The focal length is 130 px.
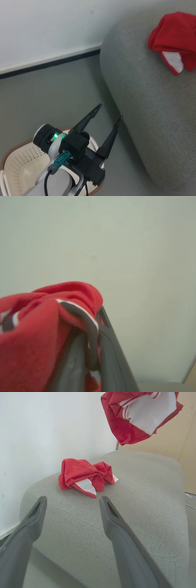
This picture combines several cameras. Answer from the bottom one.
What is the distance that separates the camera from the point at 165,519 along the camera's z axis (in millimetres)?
391

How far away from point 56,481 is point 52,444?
29.8 centimetres

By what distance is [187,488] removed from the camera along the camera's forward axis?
141.2 cm

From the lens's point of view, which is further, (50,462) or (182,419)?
(182,419)

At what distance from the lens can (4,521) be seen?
0.54 metres

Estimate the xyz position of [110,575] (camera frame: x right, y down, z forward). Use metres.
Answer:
(0.035, 0.222, 0.337)

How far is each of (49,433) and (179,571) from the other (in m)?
0.71

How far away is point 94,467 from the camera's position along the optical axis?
45.0 centimetres

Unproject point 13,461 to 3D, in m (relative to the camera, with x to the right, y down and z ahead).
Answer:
(-0.353, -0.121, 0.500)

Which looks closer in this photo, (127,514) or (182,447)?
(127,514)

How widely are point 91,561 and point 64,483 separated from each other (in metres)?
0.24

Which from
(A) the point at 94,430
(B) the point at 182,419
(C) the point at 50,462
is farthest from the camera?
(B) the point at 182,419

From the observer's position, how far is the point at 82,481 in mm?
413

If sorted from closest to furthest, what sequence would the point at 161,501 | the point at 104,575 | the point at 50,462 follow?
the point at 104,575
the point at 161,501
the point at 50,462

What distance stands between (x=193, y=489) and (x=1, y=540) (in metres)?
1.63

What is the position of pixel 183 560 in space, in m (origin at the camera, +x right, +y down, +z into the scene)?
(0.200, 0.167, 0.332)

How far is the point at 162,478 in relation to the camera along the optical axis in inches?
24.75

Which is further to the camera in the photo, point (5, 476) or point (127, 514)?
point (5, 476)

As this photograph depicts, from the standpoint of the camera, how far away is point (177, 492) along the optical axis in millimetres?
553

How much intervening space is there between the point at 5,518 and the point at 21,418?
445mm

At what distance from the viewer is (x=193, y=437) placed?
1249 mm

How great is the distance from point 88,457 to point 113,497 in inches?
27.40

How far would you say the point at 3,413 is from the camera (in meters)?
0.41
